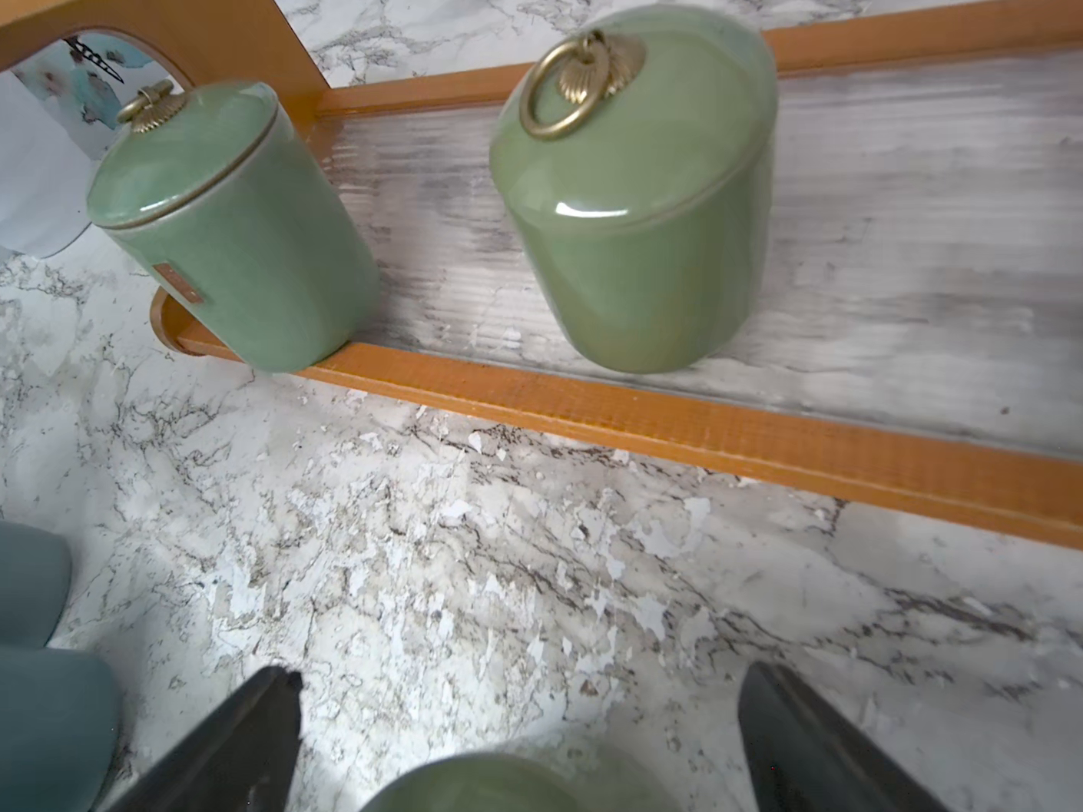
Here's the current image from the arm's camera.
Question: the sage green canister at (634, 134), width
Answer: 7.2 cm.

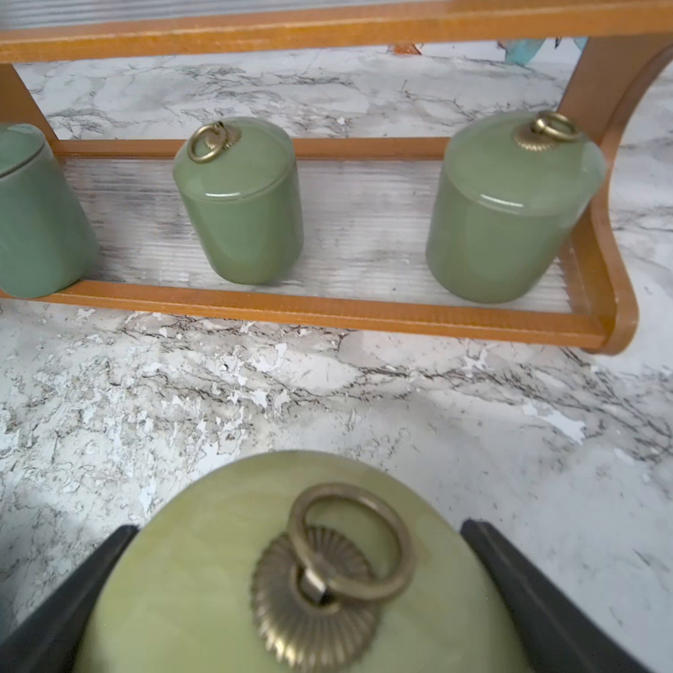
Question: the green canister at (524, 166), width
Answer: 7.3 cm.

